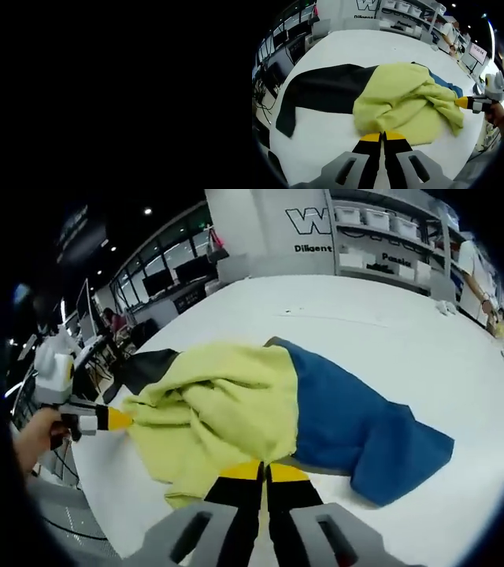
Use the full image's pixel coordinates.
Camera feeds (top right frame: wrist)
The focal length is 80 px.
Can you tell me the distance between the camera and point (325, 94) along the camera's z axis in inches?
6.09

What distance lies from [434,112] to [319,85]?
28.2cm

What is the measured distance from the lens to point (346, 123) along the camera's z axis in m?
0.135

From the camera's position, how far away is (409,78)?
174 millimetres

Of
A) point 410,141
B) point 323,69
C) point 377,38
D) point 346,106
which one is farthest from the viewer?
point 377,38

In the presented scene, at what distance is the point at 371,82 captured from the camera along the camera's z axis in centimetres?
17.7

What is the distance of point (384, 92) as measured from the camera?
149mm

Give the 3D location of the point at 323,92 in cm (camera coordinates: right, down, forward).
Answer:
(-12.4, -0.4, 15.5)

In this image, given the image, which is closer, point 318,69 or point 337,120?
point 337,120

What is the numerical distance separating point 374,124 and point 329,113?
9.4 centimetres

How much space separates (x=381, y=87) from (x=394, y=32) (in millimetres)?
2544

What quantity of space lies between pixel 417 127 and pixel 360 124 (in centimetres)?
10.7

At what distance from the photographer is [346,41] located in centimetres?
37.5

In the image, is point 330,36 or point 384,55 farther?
point 330,36

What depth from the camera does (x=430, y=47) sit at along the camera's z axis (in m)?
0.790

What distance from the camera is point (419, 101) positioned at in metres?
0.166

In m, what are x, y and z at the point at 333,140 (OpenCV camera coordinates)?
(-0.080, 0.079, 0.111)

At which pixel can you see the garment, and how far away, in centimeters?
(398, 102), 15.5 centimeters
